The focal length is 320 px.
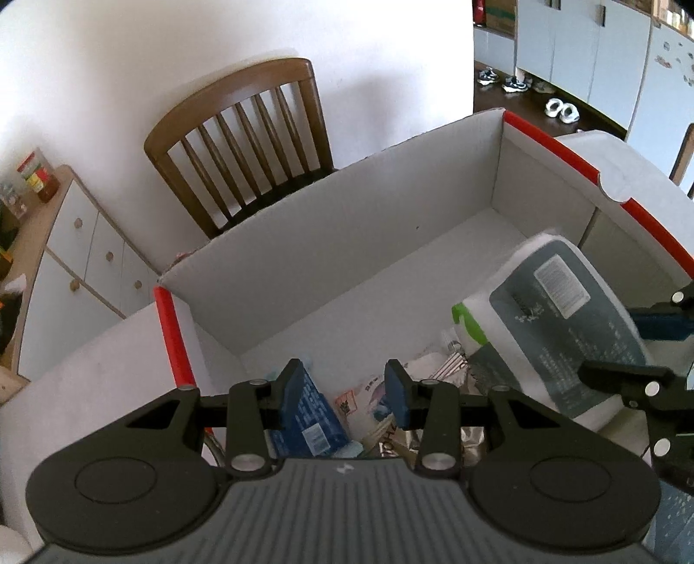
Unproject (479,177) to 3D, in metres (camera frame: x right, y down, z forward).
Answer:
(0.116, -0.095, 0.248)

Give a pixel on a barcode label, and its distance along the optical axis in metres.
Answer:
(562, 285), 0.149 metres

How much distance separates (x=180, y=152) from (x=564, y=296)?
814 millimetres

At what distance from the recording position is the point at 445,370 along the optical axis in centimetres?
18.0

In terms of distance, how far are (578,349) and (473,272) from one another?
0.422ft

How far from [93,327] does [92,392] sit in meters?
0.37

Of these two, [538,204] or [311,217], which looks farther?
[538,204]

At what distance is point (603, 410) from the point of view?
0.12m

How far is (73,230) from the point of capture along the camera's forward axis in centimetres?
55.8

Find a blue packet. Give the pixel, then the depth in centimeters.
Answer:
(308, 412), 19.5 centimeters

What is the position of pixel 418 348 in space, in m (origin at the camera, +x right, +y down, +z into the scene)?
(0.055, 0.044, 0.233)

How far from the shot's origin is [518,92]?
184.1cm

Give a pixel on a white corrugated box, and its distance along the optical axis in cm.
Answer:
(347,243), 22.8 cm

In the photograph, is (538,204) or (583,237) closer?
(583,237)

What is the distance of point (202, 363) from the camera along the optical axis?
15.8cm

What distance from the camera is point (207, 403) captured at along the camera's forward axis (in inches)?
3.55

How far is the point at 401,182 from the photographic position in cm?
21.2

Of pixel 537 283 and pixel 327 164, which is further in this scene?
pixel 327 164

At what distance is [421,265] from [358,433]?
0.15 m

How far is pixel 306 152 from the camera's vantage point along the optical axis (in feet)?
2.89
